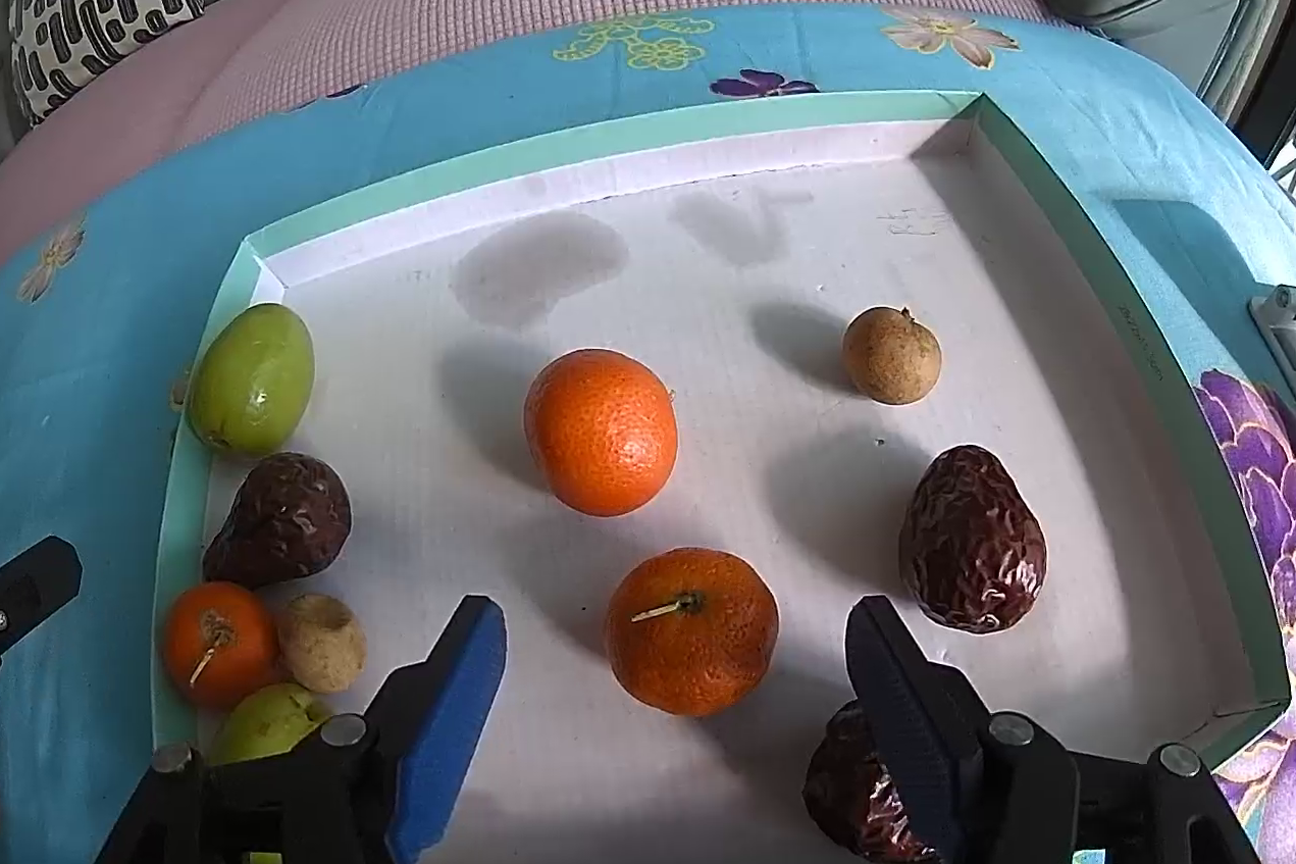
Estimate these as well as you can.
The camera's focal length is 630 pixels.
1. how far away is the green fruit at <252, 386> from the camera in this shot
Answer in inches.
6.0 inches
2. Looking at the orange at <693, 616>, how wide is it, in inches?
1.4 inches
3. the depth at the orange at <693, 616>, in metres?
0.119 metres
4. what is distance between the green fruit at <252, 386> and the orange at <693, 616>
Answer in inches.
5.5 inches
